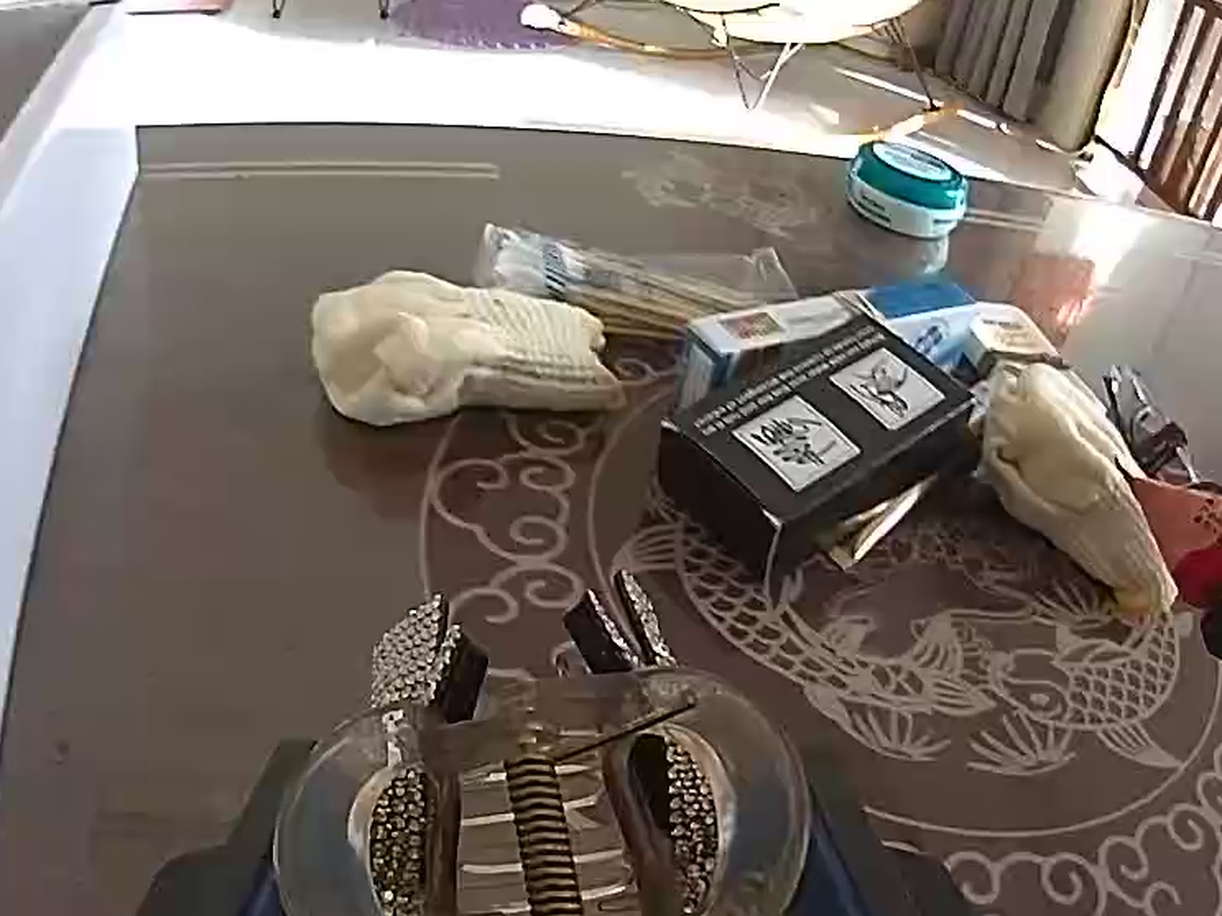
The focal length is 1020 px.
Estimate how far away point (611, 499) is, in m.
0.34
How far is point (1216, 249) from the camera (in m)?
0.64
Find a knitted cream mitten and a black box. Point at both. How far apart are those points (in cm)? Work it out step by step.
Knitted cream mitten: pixel (400, 349), depth ≈ 32.3 cm
Black box: pixel (847, 423), depth ≈ 31.9 cm
Difference across the image ≈ 14.7 cm
Depth difference = 32.3 − 31.9 = 0.4 cm
Straight-line distance = √(difference across the image² + depth difference²) = √(14.7² + 0.4²) = 14.7 cm
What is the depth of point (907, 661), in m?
0.30
